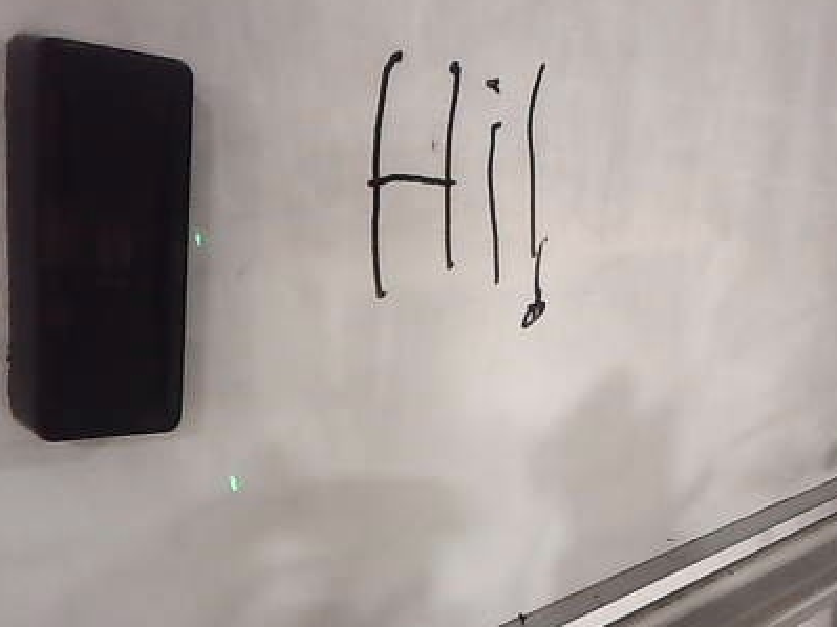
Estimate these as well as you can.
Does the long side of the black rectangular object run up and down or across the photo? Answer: Its long side runs up and down the photo.
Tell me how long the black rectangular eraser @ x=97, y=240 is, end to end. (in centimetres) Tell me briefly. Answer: Looks like 12.5 cm.
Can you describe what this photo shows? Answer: A pale, shiny board fills most of the view, with the word "Hi!" handwritten on it in black. A black rectangular object with rounded corners is at the left, and small green glints of light show on the board. A metal edge runs across the lower right corner.
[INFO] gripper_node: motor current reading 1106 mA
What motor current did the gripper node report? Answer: The gripper node reported a motor current of 1106 mA.
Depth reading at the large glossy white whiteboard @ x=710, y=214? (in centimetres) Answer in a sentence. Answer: That's 54.5 cm.
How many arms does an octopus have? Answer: An octopus has eight arms.
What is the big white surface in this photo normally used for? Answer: Writing and drawing with erasable markers.
